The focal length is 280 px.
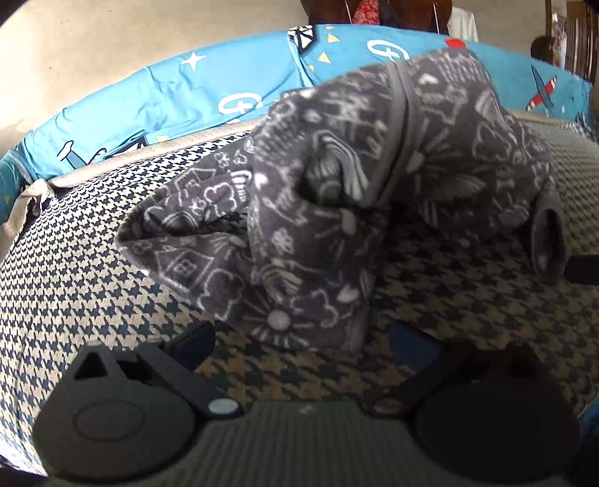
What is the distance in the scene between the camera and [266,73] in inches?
16.74

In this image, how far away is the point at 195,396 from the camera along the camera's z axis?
0.062 meters

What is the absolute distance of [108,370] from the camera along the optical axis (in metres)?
0.064

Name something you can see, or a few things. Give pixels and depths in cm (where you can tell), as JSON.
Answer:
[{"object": "houndstooth cushion", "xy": [94, 262], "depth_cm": 26.8}, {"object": "garment", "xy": [330, 210], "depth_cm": 15.3}, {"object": "cuff", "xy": [549, 240]}, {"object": "blue sheet", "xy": [169, 86], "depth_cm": 40.7}]

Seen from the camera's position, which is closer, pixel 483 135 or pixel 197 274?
pixel 483 135

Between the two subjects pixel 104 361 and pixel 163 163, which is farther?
pixel 163 163

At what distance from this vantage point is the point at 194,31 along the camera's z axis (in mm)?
799

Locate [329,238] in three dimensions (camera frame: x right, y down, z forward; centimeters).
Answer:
(1.3, -1.1, 15.6)

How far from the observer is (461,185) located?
169 mm

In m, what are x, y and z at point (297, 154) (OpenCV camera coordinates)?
(-0.005, -0.059, 0.150)

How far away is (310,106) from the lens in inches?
5.67

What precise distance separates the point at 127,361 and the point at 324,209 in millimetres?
119

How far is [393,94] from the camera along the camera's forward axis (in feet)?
0.457

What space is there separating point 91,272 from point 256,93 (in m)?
0.402

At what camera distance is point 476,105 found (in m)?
0.140

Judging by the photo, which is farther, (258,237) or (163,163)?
(163,163)

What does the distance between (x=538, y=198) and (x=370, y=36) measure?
1.499 ft

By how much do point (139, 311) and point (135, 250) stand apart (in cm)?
6.4
